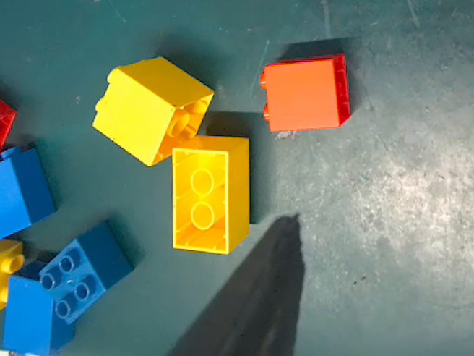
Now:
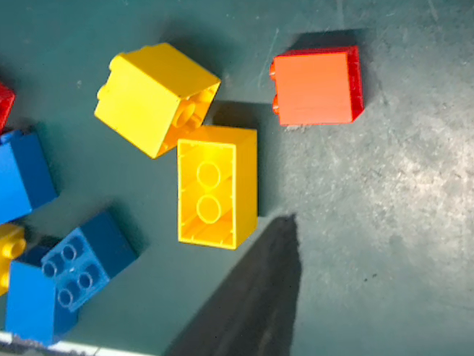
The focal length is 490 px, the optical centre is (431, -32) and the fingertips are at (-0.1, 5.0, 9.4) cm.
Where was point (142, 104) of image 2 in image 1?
[138, 113]
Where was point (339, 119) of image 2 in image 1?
[327, 124]
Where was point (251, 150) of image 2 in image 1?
[244, 158]
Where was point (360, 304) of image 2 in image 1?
[349, 308]
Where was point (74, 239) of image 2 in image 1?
[72, 250]
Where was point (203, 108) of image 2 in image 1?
[197, 119]
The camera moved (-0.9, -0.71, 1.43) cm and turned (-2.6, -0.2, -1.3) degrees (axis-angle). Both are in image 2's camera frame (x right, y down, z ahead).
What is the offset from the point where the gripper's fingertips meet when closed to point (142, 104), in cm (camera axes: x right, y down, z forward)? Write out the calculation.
In image 1: (138, 113)
Lens distortion: small
Without the rotation = (138, 113) rotated by (2.6, 0.2, 1.3) degrees = (141, 82)
Shift in y = 82 - 104 = -22 px
Pixels from centre = 82 - (-32) = 114 px
Depth = (focal length * move down - pixels from centre * move ahead) / shift = (490 * (-0.71) - 114 * 1.43) / (-22) = (-347.9 - 163.02) / (-22) = -510.92 / (-22) = 23.2 cm
Right of the camera: about -13.8 cm
Down from the camera: about 6.0 cm
Offset = (right, down, depth) - fingertips = (-13.8, 6.0, 23.2) - (-0.1, 5.0, 9.4) = (-13.7, 1.0, 13.8) cm
Between the fingers? no
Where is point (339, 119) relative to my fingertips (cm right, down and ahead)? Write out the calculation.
In image 1: (327, 124)
Lens distortion: small
Without the rotation = (327, 124) rotated by (2.6, 0.2, 1.3) degrees = (327, 97)
Shift in y = 97 - 119 = -22 px
Pixels from centre = 97 - (-32) = 129 px
Depth = (focal length * move down - pixels from centre * move ahead) / shift = (490 * (-0.71) - 129 * 1.43) / (-22) = (-347.9 - 184.47) / (-22) = -532.37 / (-22) = 24.2 cm
Right of the camera: about -4.6 cm
Down from the camera: about 6.9 cm
Offset = (right, down, depth) - fingertips = (-4.6, 6.9, 24.2) - (-0.1, 5.0, 9.4) = (-4.5, 1.9, 14.8) cm
Between the fingers? no
